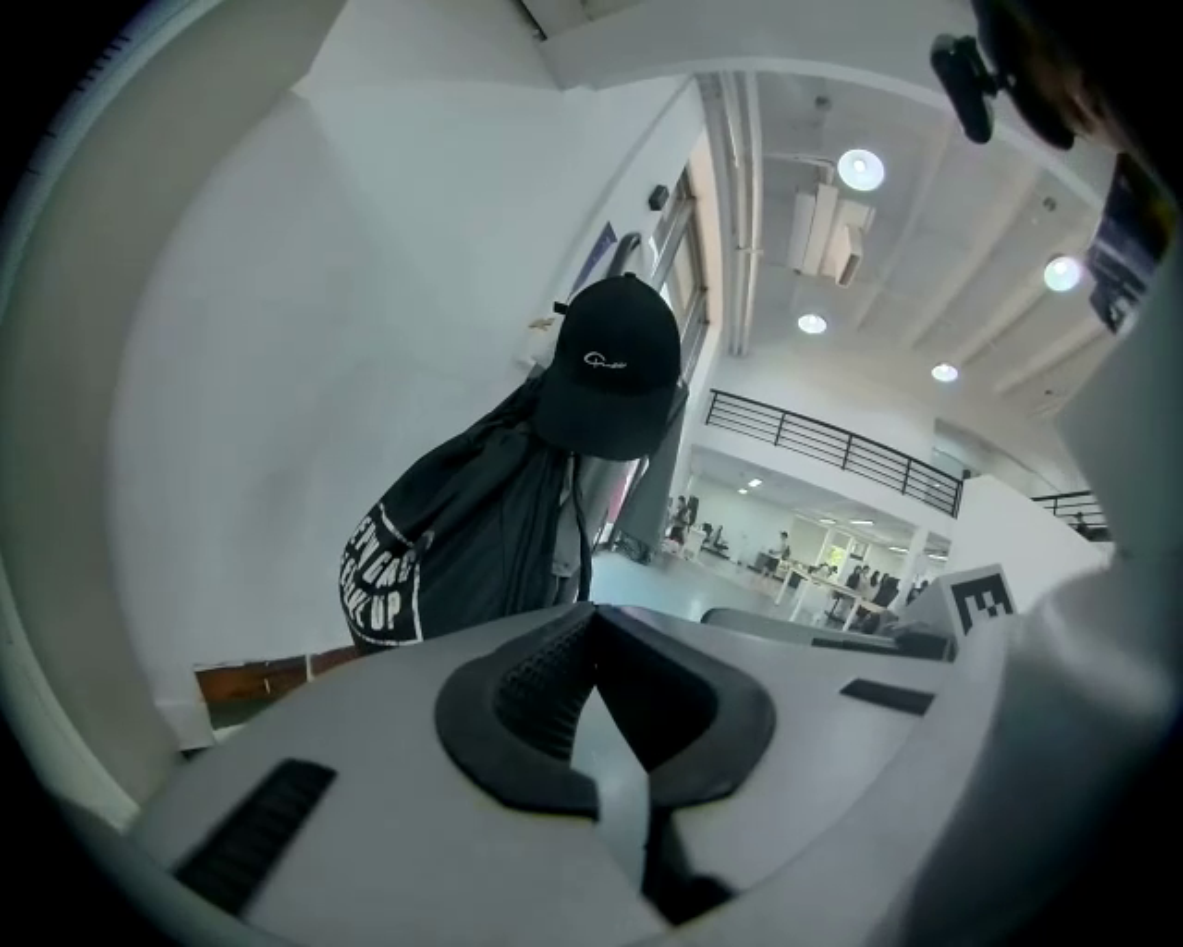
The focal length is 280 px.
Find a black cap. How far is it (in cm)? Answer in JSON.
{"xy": [610, 383], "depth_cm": 30.8}
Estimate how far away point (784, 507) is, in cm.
658.4
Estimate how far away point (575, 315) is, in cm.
30.8
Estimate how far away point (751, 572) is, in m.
6.330
